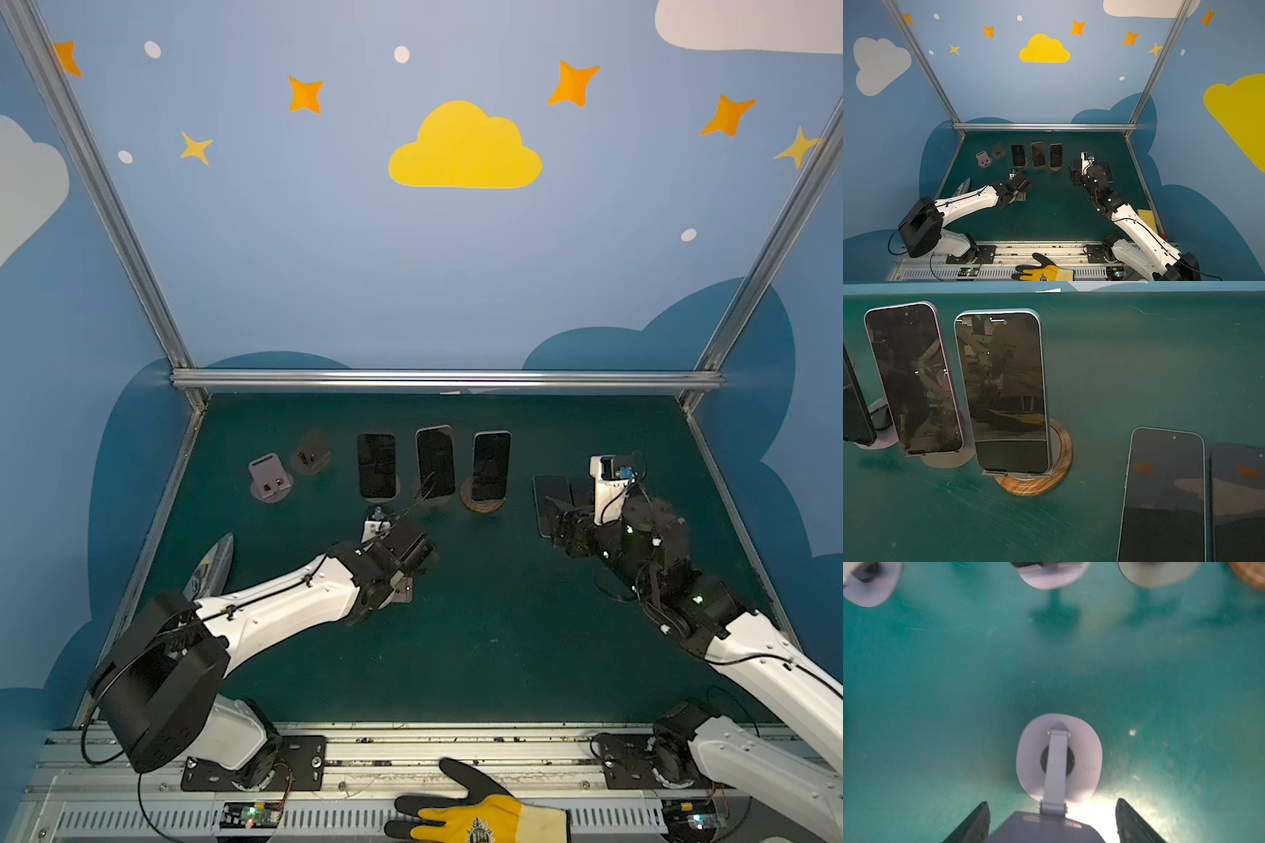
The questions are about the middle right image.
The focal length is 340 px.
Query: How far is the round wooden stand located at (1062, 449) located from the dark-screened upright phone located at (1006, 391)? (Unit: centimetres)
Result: I'd say 11.4 cm.
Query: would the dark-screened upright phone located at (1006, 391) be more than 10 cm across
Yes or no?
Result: No
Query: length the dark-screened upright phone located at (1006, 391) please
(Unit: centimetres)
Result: Roughly 14.3 cm.
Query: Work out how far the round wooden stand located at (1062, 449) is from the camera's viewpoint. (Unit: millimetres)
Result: 374 mm from the camera.
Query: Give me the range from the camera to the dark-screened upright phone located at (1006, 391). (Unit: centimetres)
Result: 29.2 cm from the camera.
